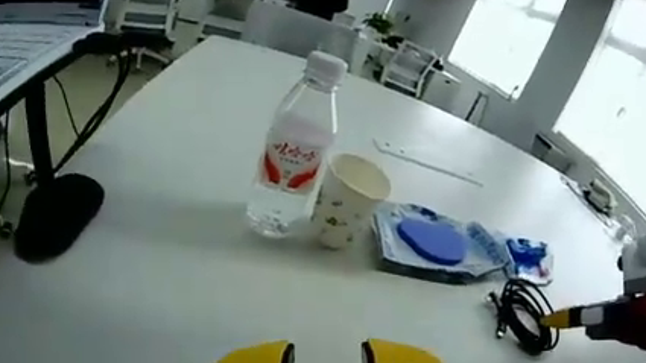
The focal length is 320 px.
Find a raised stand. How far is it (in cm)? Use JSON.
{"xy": [60, 217], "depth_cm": 19.4}
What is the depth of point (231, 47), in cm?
85.9
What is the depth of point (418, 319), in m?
0.287
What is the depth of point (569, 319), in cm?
29.1
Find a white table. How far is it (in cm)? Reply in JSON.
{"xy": [122, 310], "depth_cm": 18.5}
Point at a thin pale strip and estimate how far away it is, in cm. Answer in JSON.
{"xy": [429, 161], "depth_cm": 64.5}
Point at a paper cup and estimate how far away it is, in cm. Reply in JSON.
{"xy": [348, 202], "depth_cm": 28.4}
